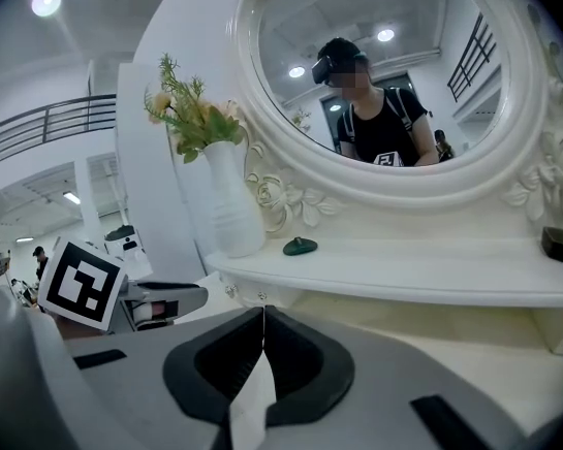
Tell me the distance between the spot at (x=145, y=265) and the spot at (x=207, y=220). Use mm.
I get 481 millimeters.
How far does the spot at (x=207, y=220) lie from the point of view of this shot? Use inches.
It's 22.5 inches away.
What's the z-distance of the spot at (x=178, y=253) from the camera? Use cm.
Close to 63.5 centimeters.
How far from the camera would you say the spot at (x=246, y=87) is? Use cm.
Roughly 24.4 centimeters from the viewpoint.
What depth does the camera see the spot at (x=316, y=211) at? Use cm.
About 25.9 centimeters.
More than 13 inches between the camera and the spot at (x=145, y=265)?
yep
